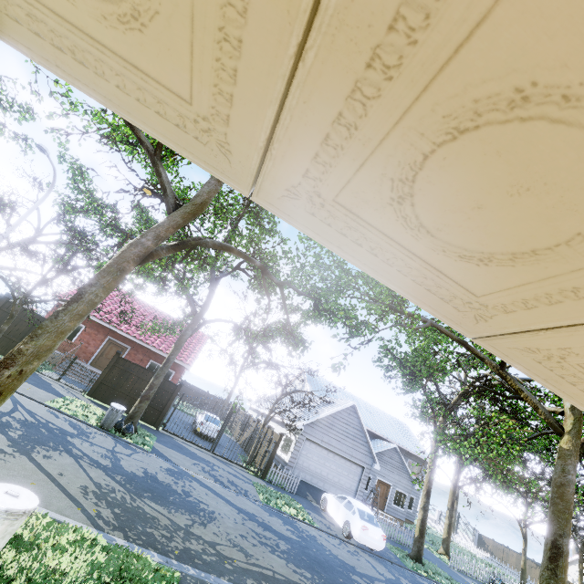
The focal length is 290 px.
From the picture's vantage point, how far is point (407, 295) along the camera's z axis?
108cm

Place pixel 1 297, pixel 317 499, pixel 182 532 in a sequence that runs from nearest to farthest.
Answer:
pixel 182 532, pixel 1 297, pixel 317 499

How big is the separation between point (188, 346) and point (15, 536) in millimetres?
20102

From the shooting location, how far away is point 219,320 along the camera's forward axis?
1745 cm

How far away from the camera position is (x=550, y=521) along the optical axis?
23.2 ft

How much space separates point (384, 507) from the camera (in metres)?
25.6

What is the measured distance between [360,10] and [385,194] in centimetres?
37

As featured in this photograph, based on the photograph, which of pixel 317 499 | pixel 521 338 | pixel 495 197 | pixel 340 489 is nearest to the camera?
pixel 495 197

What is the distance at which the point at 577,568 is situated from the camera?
117ft

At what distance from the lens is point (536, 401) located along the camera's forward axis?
855 cm

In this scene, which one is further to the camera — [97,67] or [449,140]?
[97,67]

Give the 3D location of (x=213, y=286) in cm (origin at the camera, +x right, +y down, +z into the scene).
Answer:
(-453, -34, 1694)

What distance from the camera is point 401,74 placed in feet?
1.67

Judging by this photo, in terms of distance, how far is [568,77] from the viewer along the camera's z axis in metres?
0.42

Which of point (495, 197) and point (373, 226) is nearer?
point (495, 197)

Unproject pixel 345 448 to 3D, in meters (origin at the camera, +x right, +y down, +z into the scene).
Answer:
(3.80, 11.13, 20.77)

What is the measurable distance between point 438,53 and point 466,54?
41 mm

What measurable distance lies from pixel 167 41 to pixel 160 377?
51.2 ft

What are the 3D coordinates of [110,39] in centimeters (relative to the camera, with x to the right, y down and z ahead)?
(-44, -61, 70)

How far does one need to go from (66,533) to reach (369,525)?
13.6 metres

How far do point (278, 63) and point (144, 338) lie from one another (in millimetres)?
23753

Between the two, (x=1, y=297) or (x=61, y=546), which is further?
(x=1, y=297)

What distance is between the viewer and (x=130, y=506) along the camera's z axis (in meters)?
7.17
